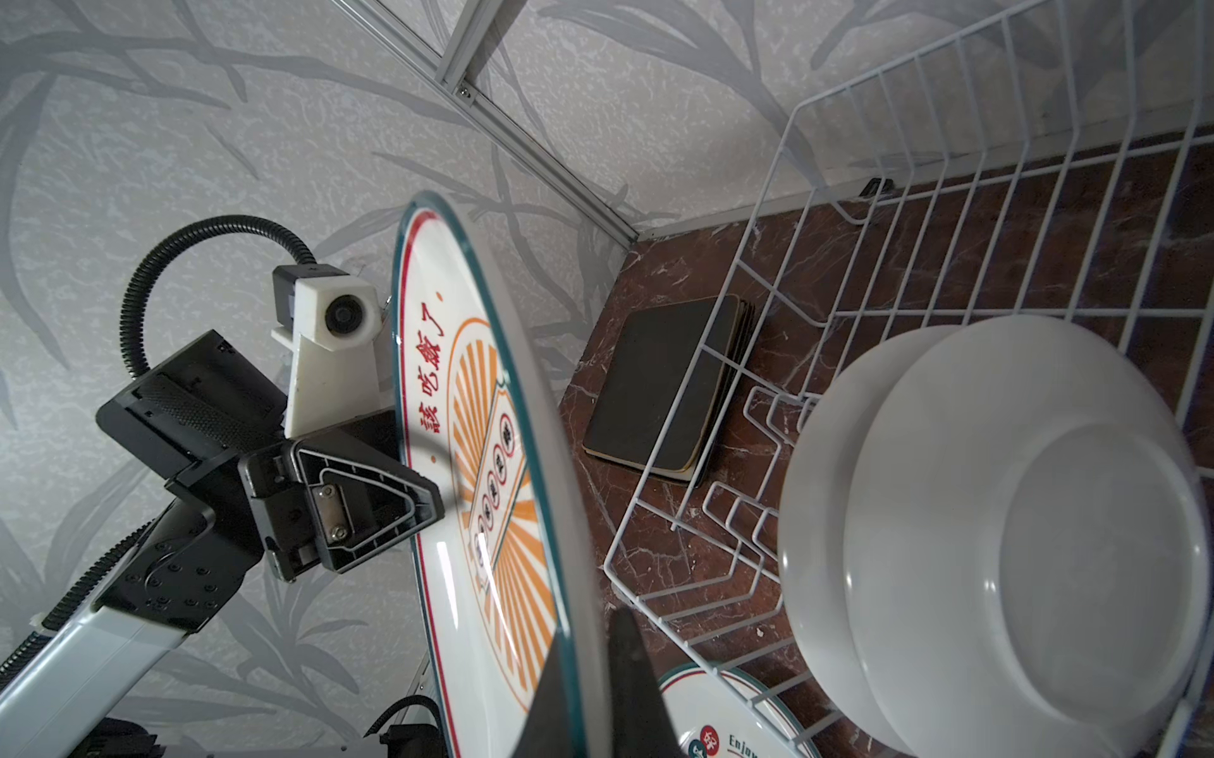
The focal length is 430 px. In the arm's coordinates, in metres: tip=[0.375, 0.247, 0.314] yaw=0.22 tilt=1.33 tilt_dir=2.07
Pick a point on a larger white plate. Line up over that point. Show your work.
Larger white plate: at (832, 435)
Where the gripper would land: (880, 697)
Gap right in the image: about 0.032 m, after correcting for the viewing angle (in raw pixels, the point is left of the landing spot)
Gap up in the image: about 0.085 m
Image right, in the arm's axes = (cos(yaw), sin(yaw)) = (cos(0.22), sin(0.22)) = (0.976, 0.218)
Image up, in the arm's axes = (-sin(yaw), cos(yaw)) = (-0.218, 0.976)
Move = gap right * image right + gap up * image up = 0.032 * (0.976, 0.218) + 0.085 * (-0.218, 0.976) = (0.013, 0.090) m
New position = tip + move = (0.375, 0.247) + (0.013, 0.090) = (0.388, 0.337) m
Length of the move = sqrt(0.013^2 + 0.090^2) = 0.091 m
Lined up to begin with (within 0.02 m)? 0.091 >= 0.02, so no
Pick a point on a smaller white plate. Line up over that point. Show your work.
Smaller white plate: at (714, 730)
Where the gripper would land: (880, 697)
Gap right in the image: about -0.180 m
Gap up in the image: about 0.009 m, after correcting for the viewing angle (in raw pixels, the point is below the landing spot)
Image right, in the arm's axes = (cos(yaw), sin(yaw)) = (cos(0.22), sin(0.22)) = (0.976, 0.218)
Image up, in the arm's axes = (-sin(yaw), cos(yaw)) = (-0.218, 0.976)
Move = gap right * image right + gap up * image up = -0.180 * (0.976, 0.218) + 0.009 * (-0.218, 0.976) = (-0.178, -0.030) m
New position = tip + move = (0.375, 0.247) + (-0.178, -0.030) = (0.197, 0.217) m
Length of the move = sqrt((-0.178)^2 + (-0.030)^2) = 0.181 m
Lined up to begin with (within 0.02 m)? 0.181 >= 0.02, so no
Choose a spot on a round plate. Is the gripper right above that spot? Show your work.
Round plate: at (503, 566)
Where the gripper would land: (880, 697)
Gap right in the image: about -0.058 m
Gap up in the image: about 0.031 m
Image right, in the arm's axes = (cos(yaw), sin(yaw)) = (cos(0.22), sin(0.22)) = (0.976, 0.218)
Image up, in the arm's axes = (-sin(yaw), cos(yaw)) = (-0.218, 0.976)
Move = gap right * image right + gap up * image up = -0.058 * (0.976, 0.218) + 0.031 * (-0.218, 0.976) = (-0.063, 0.018) m
New position = tip + move = (0.375, 0.247) + (-0.063, 0.018) = (0.312, 0.265) m
Length of the move = sqrt((-0.063)^2 + 0.018^2) = 0.066 m
Lined up (within 0.02 m)? 0.066 >= 0.02, so no
